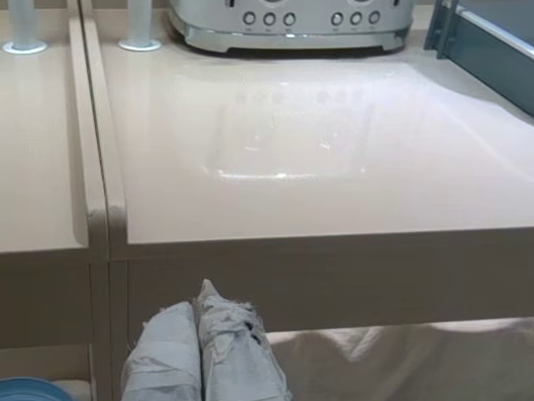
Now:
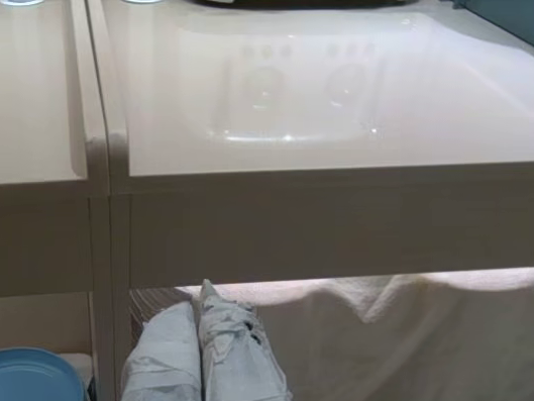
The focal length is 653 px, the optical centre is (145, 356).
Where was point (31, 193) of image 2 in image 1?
[36, 259]
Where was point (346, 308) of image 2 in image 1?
[333, 348]
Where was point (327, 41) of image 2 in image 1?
[315, 95]
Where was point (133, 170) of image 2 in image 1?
[131, 238]
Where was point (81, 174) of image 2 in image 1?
[82, 242]
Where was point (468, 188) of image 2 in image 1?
[443, 252]
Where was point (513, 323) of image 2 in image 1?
[492, 361]
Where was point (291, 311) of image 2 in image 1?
[280, 351]
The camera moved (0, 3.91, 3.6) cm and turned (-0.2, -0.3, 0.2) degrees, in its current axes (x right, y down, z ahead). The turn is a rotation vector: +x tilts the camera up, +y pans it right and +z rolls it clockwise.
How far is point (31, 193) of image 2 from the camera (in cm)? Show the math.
Same point in image 1: (36, 259)
Lens distortion: small
Without the rotation = (36, 259) rotated by (0.2, 0.3, -0.2) degrees = (39, 257)
Parallax in y = 257 - 193 = 64 px
Pixels from centre = 257 - 356 = -99 px
Depth = (focal length * move down - pixels from centre * move ahead) / parallax = (653 * 3.91 - (-99) * 3.6) / 64 = (2553.23 - (-356.4)) / 64 = 2909.63 / 64 = 45.5 cm
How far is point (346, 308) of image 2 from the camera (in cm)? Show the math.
Same point in image 1: (333, 348)
Lens distortion: small
Without the rotation = (333, 348) rotated by (0.2, 0.3, -0.2) degrees = (337, 345)
Parallax in y = 345 - 308 = 37 px
Pixels from centre = 345 - 356 = -11 px
Depth = (focal length * move down - pixels from centre * move ahead) / parallax = (653 * 3.91 - (-11) * 3.6) / 37 = (2553.23 - (-39.6)) / 37 = 2592.83 / 37 = 70.1 cm
